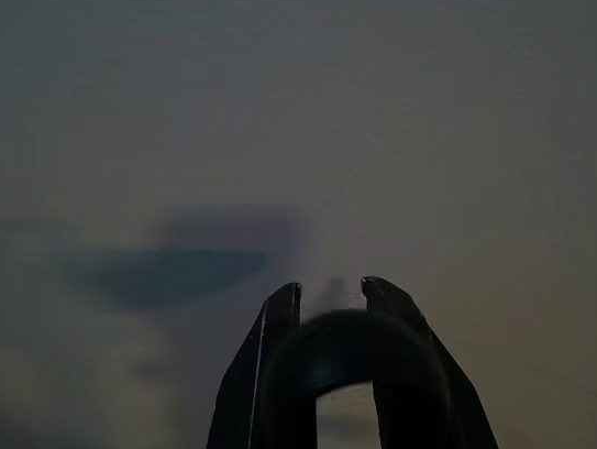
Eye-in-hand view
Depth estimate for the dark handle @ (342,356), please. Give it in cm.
Depth: 6.5 centimetres.
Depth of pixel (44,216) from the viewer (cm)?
The camera is 21.8 centimetres from pixel (44,216).
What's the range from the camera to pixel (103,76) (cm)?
Roughly 18.4 centimetres.
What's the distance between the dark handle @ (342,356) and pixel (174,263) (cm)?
Looks like 16.5 centimetres.
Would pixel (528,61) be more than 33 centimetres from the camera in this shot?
Nope.
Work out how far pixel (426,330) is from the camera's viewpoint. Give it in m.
I'd estimate 0.080 metres.
